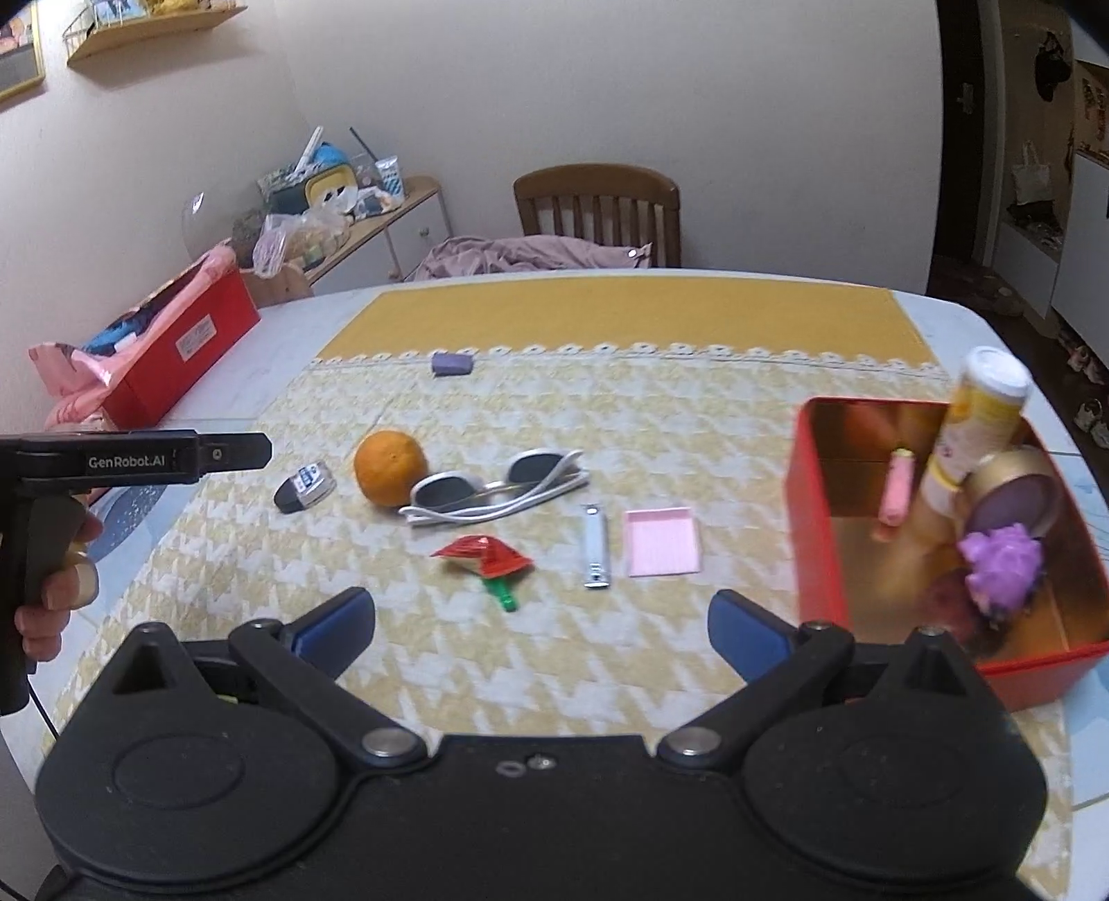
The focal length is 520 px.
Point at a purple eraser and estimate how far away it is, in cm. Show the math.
Location: (452, 361)
Edges: (430, 364), (473, 364)
Size in pixels = 473 − 430 = 43 px
True size ≈ 4.2 cm
Depth = focal length × true size ÷ size in pixels = 520 × 4.2 ÷ 43 = 50.8 cm
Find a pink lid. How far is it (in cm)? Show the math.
Location: (661, 541)
Edges: (624, 544), (700, 539)
Size in pixels = √((700 − 624)² + (544 − 539)²) = 76 px
True size ≈ 4.6 cm
Depth = focal length × true size ÷ size in pixels = 520 × 4.6 ÷ 76 = 31.5 cm
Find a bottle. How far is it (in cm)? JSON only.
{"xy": [978, 423], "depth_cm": 21.1}
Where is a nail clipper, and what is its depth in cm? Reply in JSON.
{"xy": [595, 545], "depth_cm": 30.7}
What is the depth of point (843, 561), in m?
0.268
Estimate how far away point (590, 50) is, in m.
0.874
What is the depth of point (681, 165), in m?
1.030
